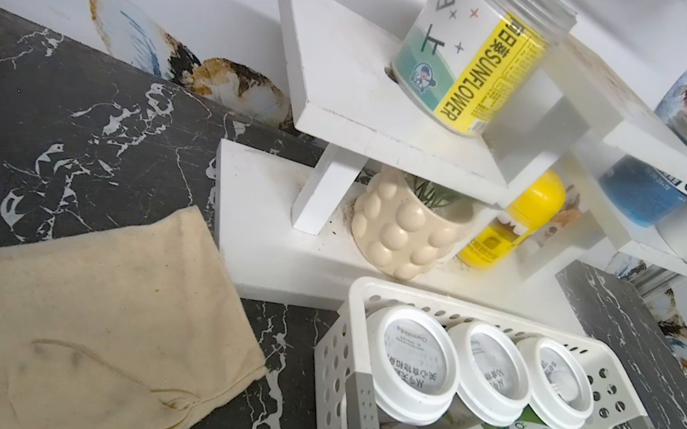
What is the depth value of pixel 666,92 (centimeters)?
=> approx. 50.5 cm
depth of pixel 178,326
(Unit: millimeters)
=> approx. 257 mm
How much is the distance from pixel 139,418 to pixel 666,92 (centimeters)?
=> approx. 63.2 cm
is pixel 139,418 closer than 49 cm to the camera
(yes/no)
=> yes
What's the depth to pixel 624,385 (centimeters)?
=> approx. 37.0 cm
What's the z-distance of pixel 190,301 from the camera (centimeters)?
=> approx. 27.1 cm
